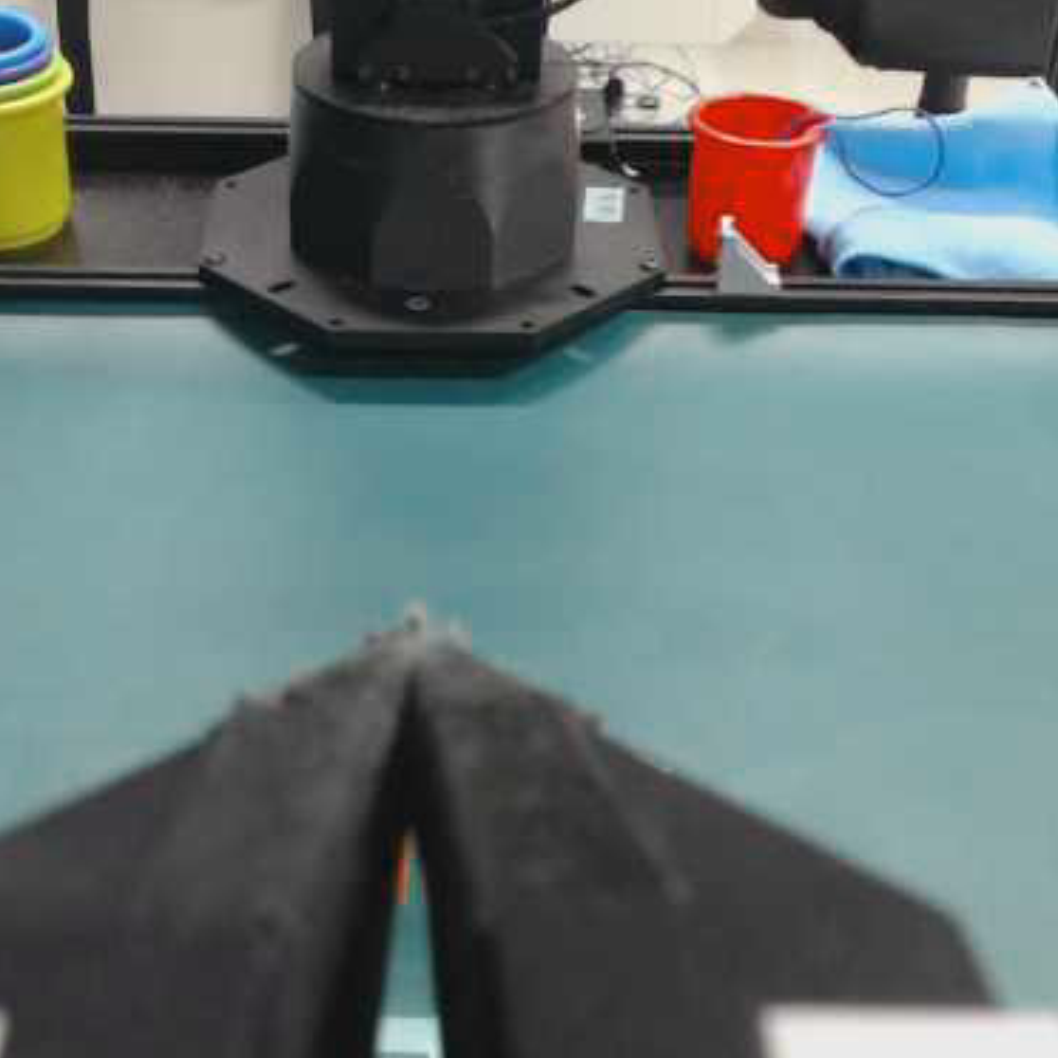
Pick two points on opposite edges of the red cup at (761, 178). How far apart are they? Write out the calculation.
Real size ≈ 5.5 cm
Edges: (689, 175), (805, 181)
Size in pixels = √((805 - 689)² + (181 - 175)²) = 116 px
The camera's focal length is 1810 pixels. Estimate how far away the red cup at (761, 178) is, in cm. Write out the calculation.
Distance = focal length · real size / size in pixels = 1810 · 5.5 / 116 = 85.8 cm
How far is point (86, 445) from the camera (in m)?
0.737
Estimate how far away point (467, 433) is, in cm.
74.8
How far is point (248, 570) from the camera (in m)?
0.660
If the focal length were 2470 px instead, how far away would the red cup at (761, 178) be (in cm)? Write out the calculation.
Distance = focal length · real size / size in pixels = 2470 · 5.5 / 116 = 117.1 cm
